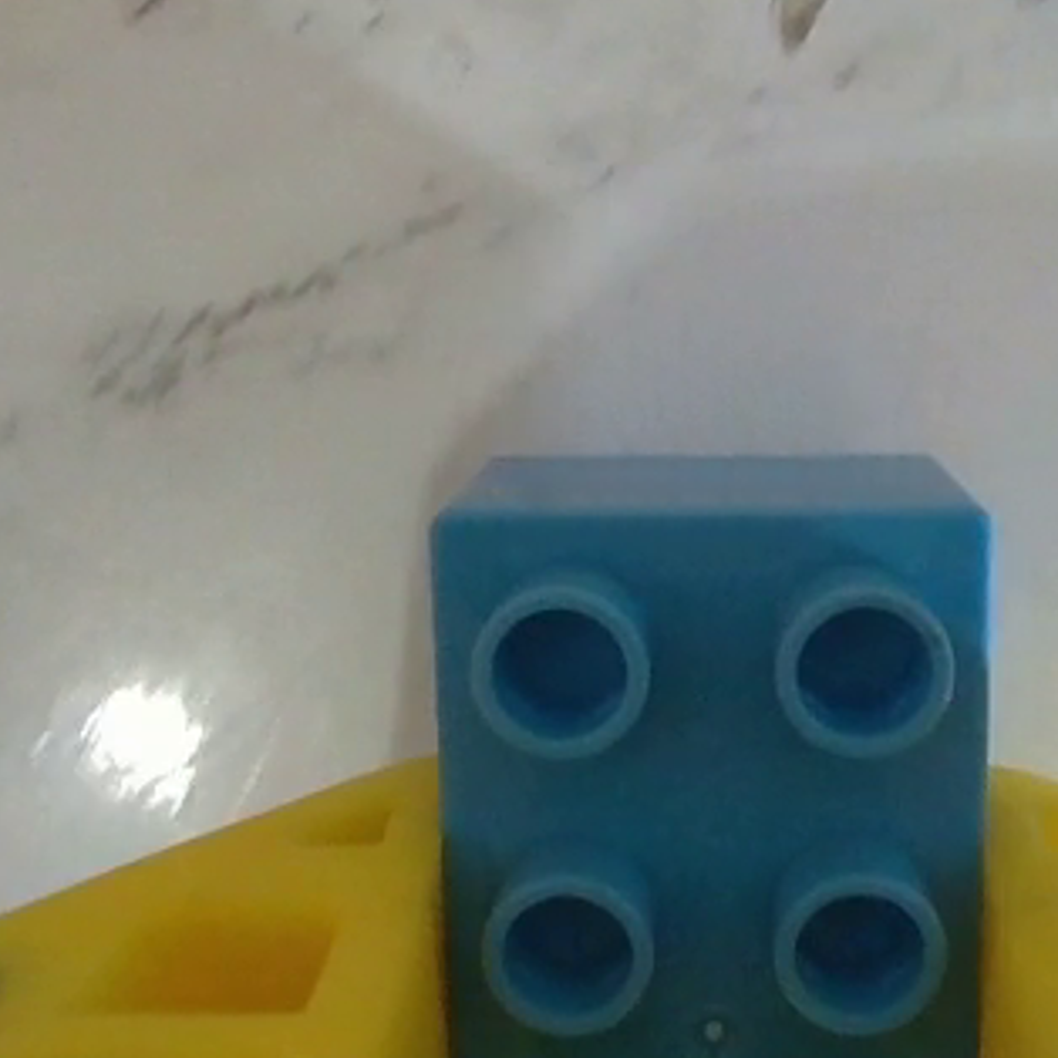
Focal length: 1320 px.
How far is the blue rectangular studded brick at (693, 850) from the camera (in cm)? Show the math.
True span ≈ 3.2 cm
Edges: (446, 850), (982, 850)
Span in pixels = 982 - 446 = 536 px
Distance = focal length × true span / span in pixels = 1320 × 3.2 / 536 = 7.9 cm
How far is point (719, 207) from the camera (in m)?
0.097
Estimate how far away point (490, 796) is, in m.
0.078
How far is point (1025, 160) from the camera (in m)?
0.096
